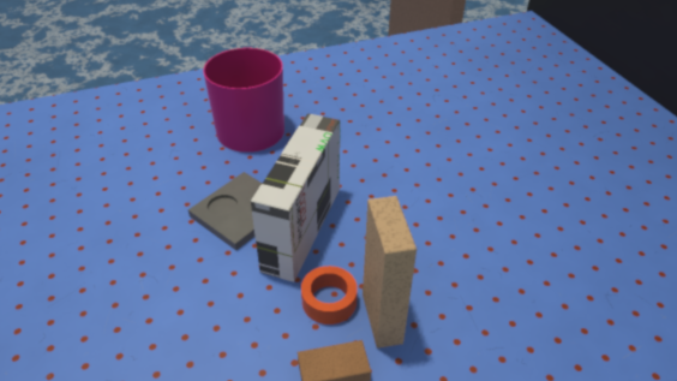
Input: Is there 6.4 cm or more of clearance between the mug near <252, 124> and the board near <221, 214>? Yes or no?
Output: No.
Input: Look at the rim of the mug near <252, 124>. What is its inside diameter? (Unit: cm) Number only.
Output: 8.4
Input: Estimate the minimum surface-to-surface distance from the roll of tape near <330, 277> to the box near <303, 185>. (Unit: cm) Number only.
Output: 1.4
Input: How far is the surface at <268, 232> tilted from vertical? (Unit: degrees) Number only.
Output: 0
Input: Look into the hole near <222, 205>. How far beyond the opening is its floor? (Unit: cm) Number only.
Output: 0.5
